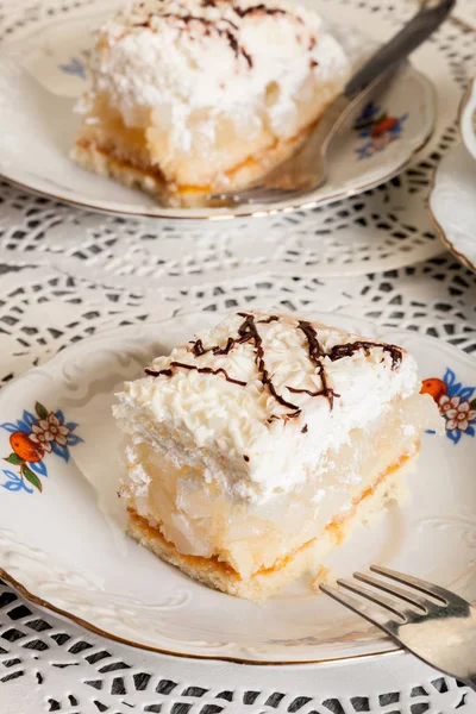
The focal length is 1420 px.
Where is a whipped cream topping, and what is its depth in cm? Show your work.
Location: (265, 400)
Edge pixels: (118, 417), (415, 374)
Size in the image = √((415 - 118)² + (417 - 374)²) = 300 px
Actual size ≈ 7.7 cm
Depth = focal length · actual size / size in the image = 1420 · 7.7 / 300 = 36.4 cm
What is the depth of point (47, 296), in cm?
47.5
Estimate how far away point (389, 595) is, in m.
0.35
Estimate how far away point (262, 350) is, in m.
0.37
